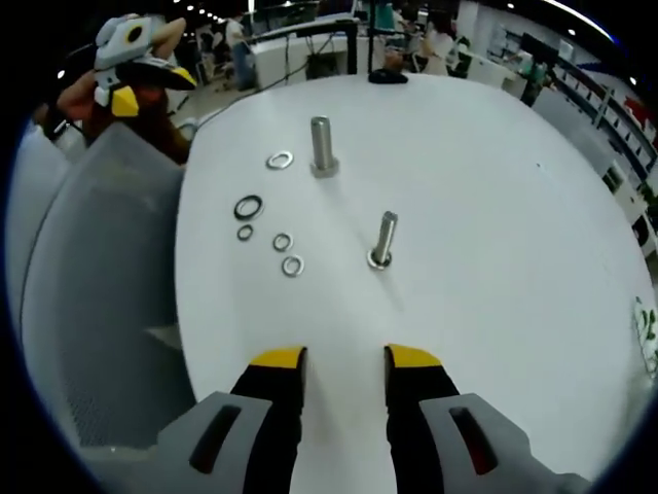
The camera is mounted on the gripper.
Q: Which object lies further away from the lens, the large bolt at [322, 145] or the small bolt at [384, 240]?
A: large bolt
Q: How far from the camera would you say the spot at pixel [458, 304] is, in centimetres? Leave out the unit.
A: 15.6
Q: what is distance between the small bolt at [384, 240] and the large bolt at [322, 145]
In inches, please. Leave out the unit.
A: 4.8
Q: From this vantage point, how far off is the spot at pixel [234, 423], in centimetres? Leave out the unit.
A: 4.7
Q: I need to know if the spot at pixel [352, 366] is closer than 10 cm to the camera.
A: No
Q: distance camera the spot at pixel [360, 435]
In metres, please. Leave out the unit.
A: 0.112
